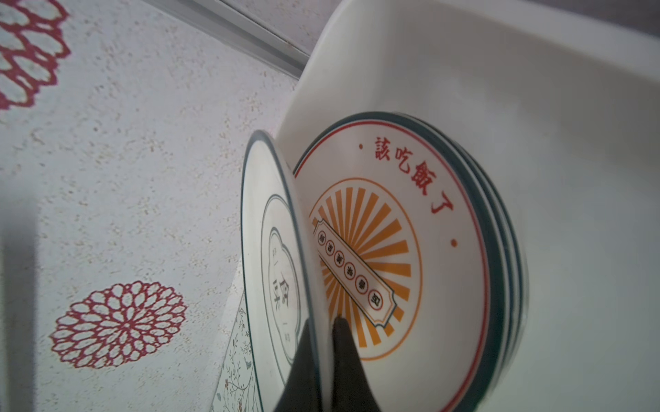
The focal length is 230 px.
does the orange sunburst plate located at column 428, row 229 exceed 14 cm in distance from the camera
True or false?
False.

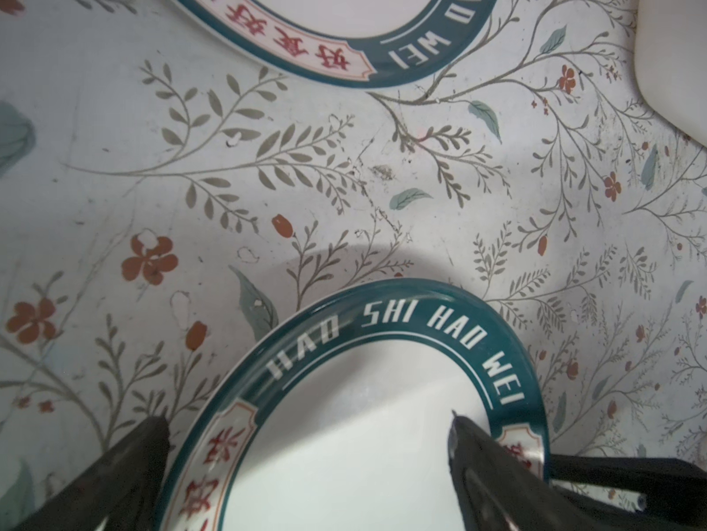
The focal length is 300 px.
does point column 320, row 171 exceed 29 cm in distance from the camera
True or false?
False.

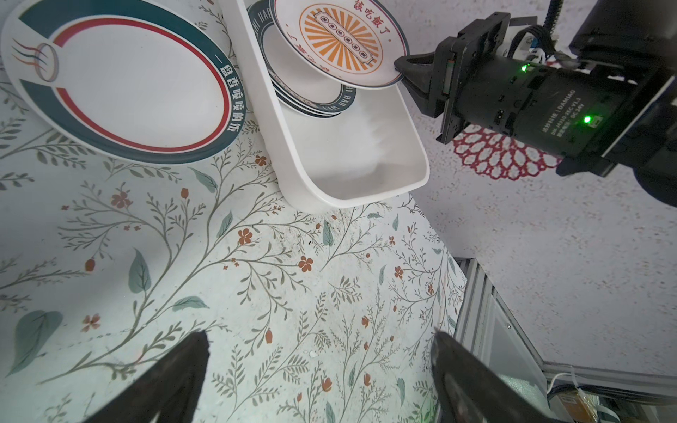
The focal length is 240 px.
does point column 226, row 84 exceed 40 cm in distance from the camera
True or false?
False.

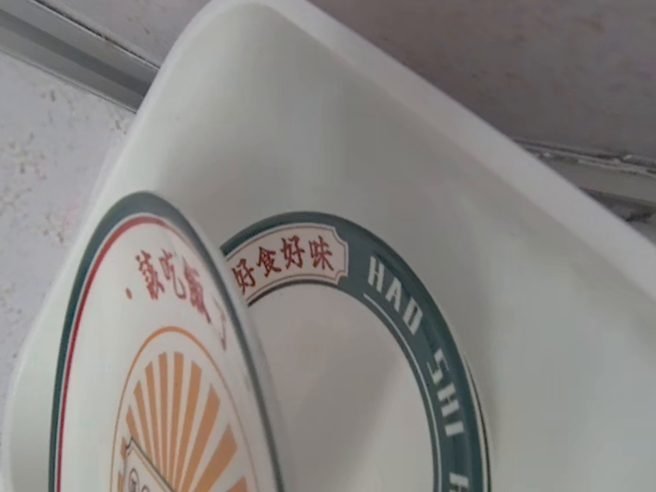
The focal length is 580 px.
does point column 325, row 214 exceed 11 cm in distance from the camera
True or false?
True.

